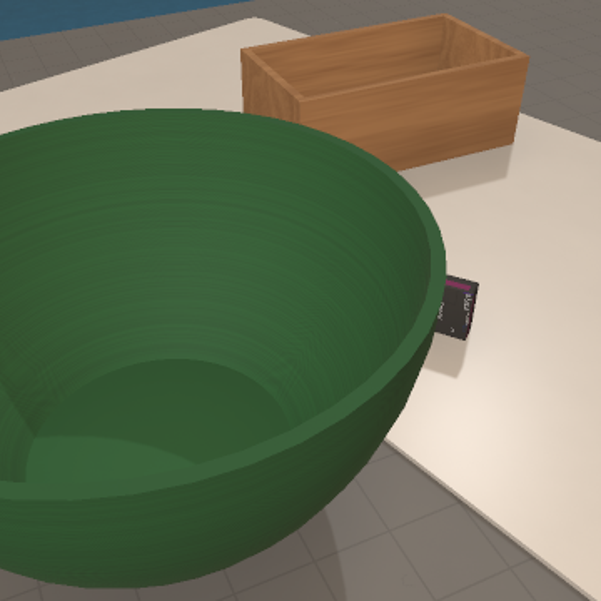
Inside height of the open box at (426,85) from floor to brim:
6 cm
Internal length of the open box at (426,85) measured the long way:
15 cm
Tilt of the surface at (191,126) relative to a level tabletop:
87°
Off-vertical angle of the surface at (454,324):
0°
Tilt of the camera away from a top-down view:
52°
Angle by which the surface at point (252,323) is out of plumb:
34°
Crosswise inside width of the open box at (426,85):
9 cm
